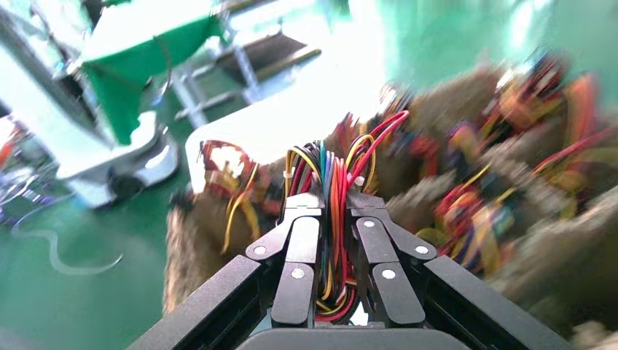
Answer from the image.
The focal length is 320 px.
[request] If you measured from the camera, how much farther would the surface at <286, 60> be than the surface at <211, 32>?
A. 1044 mm B. 395 mm C. 642 mm
[reply] B
[request] Please tell me the depth of the surface at <372, 242> as seen from the camera.
A. 148 mm B. 103 mm
[reply] B
[request] how far the surface at <41, 124> from the surface at <211, 32>
A. 268 mm B. 477 mm C. 848 mm D. 150 mm
[reply] C
[request] What is the Euclidean distance between the surface at <491, 302> and the surface at <426, 129>?
A. 48 mm B. 284 mm C. 87 mm D. 157 mm
[reply] B
